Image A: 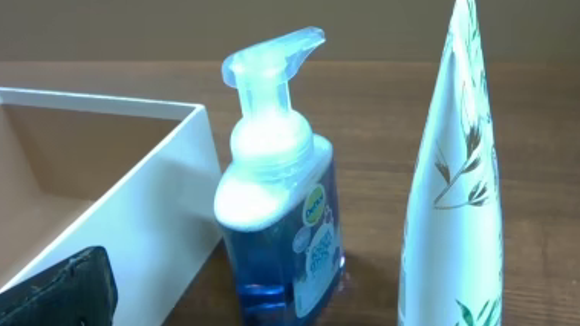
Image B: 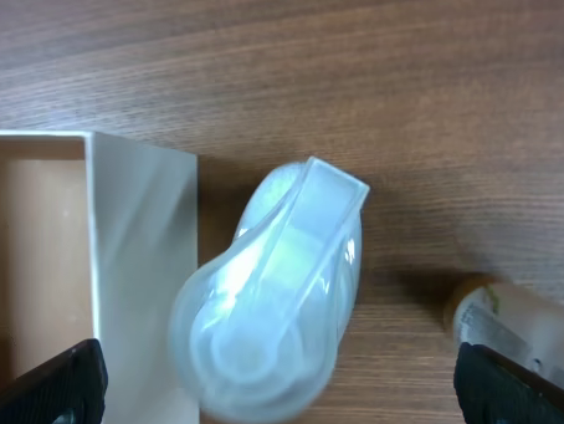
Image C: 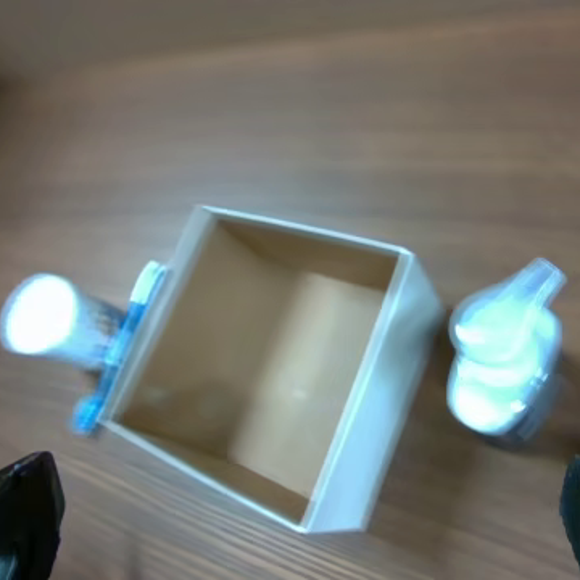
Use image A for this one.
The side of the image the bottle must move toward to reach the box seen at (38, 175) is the left.
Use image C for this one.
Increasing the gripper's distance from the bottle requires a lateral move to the left.
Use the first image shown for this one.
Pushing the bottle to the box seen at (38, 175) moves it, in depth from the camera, farther
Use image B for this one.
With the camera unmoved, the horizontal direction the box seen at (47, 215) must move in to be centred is right.
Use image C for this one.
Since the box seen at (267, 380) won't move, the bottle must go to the left in the image to meet it.
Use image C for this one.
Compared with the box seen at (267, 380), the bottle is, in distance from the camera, closer.
